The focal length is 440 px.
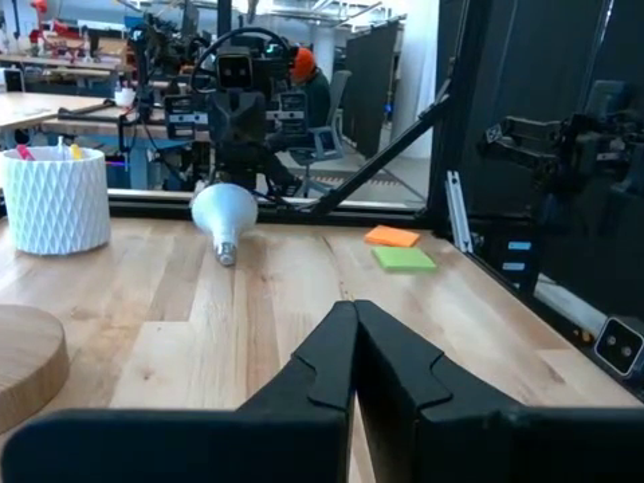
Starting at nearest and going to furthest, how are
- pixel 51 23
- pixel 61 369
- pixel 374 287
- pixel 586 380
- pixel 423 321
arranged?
pixel 61 369
pixel 586 380
pixel 423 321
pixel 374 287
pixel 51 23

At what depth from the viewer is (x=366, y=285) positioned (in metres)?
0.555

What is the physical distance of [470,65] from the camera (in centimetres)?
68.9

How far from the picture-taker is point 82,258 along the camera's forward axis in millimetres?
553

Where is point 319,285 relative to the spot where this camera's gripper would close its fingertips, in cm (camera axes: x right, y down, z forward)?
(-1.2, 3.5, 43.4)

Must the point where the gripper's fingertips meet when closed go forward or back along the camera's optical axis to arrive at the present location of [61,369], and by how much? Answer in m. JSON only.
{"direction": "forward", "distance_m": 0.223}

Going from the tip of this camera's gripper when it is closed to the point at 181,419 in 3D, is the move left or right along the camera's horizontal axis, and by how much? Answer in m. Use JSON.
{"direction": "left", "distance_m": 0.020}

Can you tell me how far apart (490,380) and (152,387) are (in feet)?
0.959

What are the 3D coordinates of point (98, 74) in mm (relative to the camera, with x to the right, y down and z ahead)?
(-2056, -1538, 3961)

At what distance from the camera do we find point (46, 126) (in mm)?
1866

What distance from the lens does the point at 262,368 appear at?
379 millimetres

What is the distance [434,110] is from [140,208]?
1.666 feet

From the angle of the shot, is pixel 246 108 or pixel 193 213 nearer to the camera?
pixel 246 108

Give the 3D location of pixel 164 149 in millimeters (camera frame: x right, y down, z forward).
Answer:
(-743, -433, 2040)

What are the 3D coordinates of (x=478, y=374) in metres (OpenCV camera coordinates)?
(0.144, 0.123, 0.399)

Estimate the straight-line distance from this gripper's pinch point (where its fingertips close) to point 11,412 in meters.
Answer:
0.302

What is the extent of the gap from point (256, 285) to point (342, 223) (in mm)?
278

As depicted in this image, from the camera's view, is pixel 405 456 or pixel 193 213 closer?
pixel 405 456

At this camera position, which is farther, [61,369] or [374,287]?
[374,287]

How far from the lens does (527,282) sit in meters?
0.622

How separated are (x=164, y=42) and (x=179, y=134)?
6.489ft

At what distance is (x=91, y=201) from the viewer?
53.2 cm

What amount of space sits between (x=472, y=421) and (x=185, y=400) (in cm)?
33.0

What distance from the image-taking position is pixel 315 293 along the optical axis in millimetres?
522

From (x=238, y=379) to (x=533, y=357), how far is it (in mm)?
290

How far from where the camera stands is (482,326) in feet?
1.580

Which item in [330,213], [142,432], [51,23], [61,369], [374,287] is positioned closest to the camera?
[142,432]
